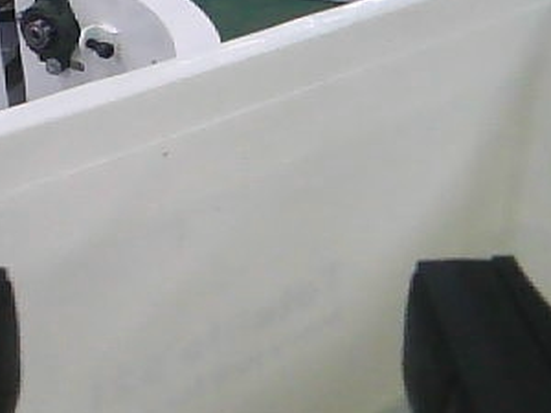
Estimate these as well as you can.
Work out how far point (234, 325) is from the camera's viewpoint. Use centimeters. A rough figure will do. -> 35
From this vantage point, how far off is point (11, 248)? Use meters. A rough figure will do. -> 0.27
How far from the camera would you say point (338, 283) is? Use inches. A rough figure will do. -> 15
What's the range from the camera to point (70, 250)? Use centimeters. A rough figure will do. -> 28
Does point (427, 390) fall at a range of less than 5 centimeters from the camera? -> no
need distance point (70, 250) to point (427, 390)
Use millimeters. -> 190
